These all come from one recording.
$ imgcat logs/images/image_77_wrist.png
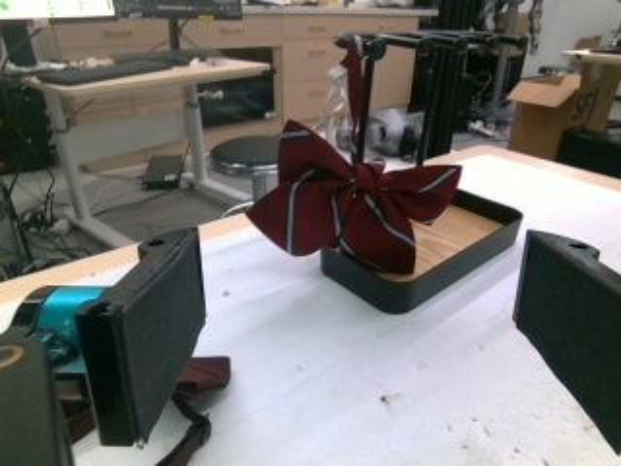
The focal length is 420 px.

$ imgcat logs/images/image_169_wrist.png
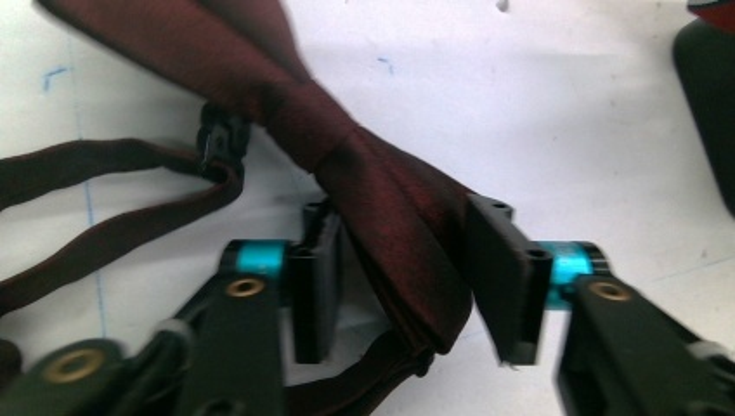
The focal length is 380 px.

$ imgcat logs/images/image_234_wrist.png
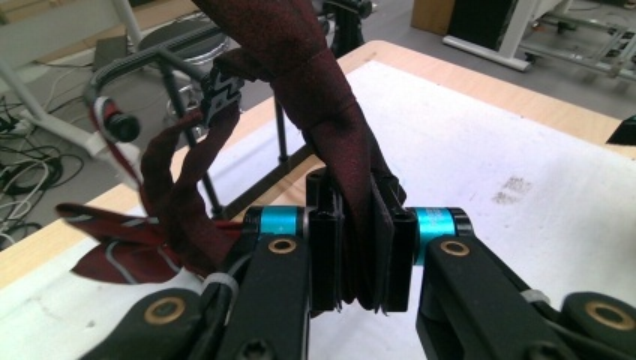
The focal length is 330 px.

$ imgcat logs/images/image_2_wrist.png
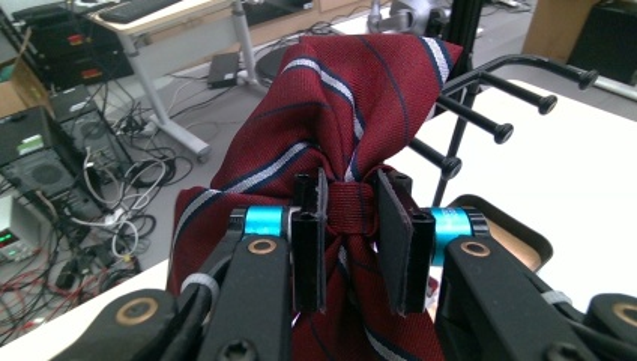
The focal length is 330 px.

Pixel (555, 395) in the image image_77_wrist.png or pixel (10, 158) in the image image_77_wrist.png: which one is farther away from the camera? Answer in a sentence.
Pixel (10, 158) in the image image_77_wrist.png is farther.
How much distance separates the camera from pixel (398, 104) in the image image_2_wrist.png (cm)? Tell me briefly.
9.1 centimeters or so.
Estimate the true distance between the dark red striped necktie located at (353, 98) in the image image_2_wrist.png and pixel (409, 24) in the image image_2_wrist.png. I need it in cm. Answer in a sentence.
It comes to 236.3 centimeters.
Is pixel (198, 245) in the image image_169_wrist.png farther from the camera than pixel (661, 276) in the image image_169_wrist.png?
No
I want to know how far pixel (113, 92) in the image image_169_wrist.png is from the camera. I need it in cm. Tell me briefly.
Approximately 9.7 centimeters.
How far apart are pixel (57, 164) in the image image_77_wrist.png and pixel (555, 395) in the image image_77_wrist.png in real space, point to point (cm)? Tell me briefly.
Approximately 281.1 centimeters.
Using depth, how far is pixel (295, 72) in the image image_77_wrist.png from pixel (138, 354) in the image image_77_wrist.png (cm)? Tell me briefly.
Just about 297.5 centimeters.
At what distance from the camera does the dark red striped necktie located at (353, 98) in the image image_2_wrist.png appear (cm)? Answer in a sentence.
That's 9.5 centimeters.
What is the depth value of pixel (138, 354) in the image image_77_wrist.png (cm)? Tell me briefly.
6.9 centimeters.
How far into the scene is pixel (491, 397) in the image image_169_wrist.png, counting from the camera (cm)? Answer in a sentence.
It's about 11.1 centimeters away.
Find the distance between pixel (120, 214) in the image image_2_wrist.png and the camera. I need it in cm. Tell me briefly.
Somewhere near 128.6 centimeters.
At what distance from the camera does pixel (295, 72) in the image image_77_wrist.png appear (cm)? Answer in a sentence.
It's roughly 283.2 centimeters from the lens.
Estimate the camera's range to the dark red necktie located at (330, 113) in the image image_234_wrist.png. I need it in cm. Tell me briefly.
Around 8.9 centimeters.
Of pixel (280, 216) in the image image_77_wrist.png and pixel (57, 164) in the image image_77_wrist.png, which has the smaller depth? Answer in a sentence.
Pixel (280, 216) in the image image_77_wrist.png sits closer.
